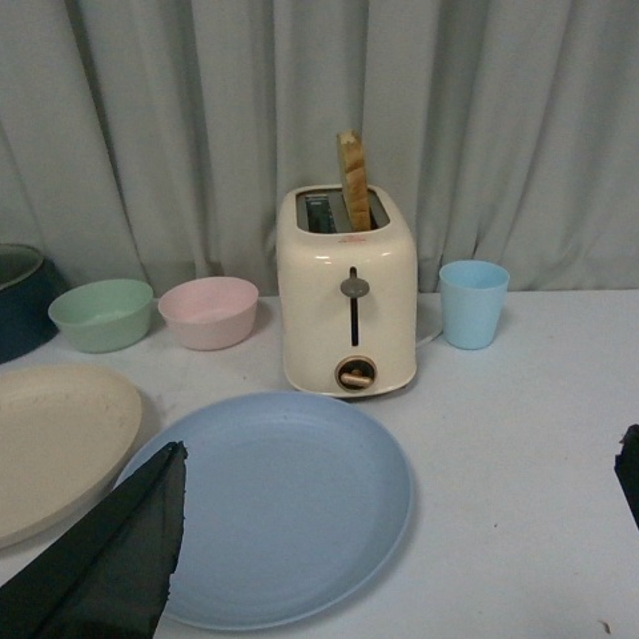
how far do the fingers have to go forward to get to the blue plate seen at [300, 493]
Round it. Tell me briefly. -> Something like 22 centimetres.
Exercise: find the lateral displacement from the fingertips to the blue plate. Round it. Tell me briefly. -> 4 centimetres to the left, roughly.
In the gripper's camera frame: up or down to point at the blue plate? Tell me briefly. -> I'd say down.
